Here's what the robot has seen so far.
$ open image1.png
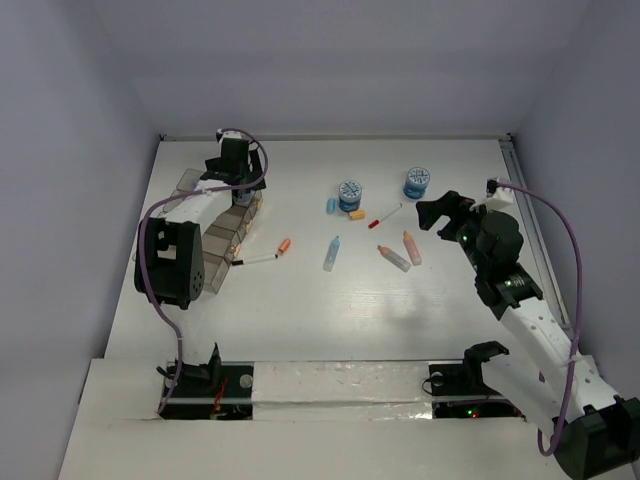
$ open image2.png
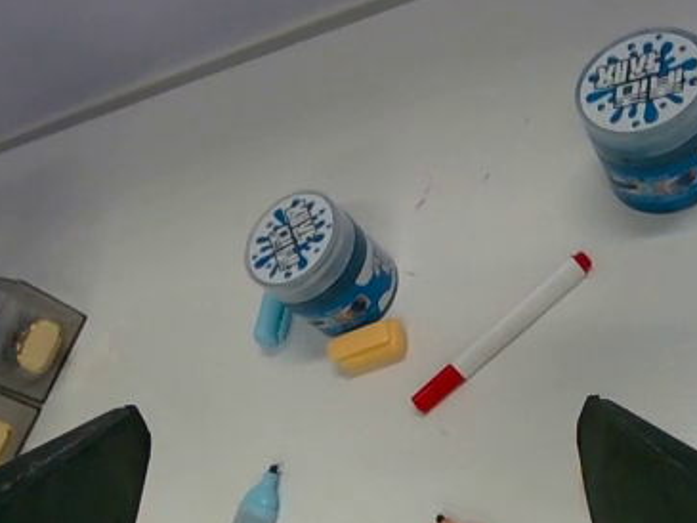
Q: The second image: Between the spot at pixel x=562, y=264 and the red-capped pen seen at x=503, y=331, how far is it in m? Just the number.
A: 0.050
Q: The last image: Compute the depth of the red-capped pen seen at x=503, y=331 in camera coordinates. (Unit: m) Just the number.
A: 0.402
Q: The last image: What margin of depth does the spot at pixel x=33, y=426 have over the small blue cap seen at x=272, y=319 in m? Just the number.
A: 0.099
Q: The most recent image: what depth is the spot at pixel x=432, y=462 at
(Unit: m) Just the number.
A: 0.392
